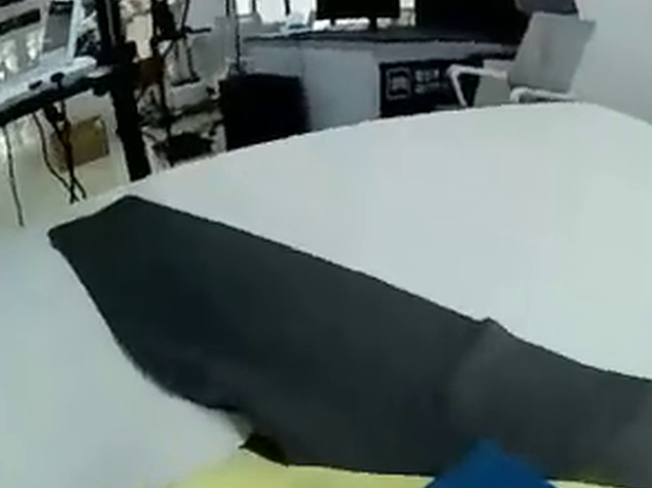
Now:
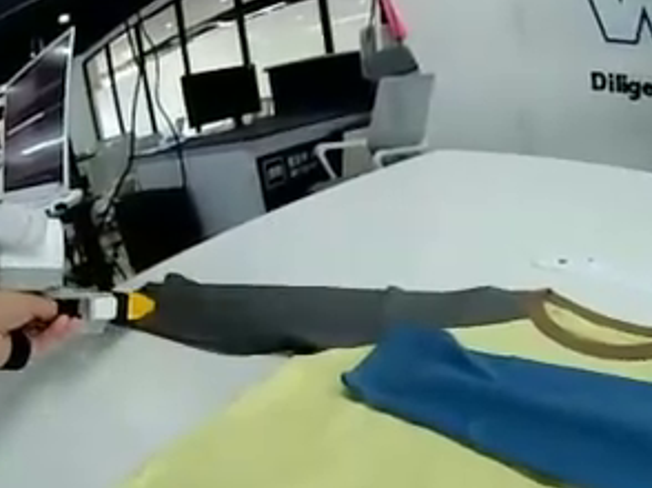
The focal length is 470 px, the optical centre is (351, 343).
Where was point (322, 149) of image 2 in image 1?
[456, 71]
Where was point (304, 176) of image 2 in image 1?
[431, 94]
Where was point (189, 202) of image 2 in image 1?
[301, 94]
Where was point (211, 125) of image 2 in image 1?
[343, 21]
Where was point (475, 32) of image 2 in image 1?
out of view
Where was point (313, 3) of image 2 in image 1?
out of view
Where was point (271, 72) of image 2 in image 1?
out of view
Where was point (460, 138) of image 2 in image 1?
[608, 100]
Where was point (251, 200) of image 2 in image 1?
[367, 106]
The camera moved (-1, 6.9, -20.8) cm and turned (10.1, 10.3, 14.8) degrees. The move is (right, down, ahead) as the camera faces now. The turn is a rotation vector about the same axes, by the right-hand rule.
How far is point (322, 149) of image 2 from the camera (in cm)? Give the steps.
Match in image 1: (456, 71)
Lens distortion: too large to triangulate
Estimated depth ≈ 224.4 cm
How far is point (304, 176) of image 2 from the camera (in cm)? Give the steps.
Match in image 1: (431, 94)
Lens distortion: too large to triangulate
Estimated depth ≈ 229.3 cm
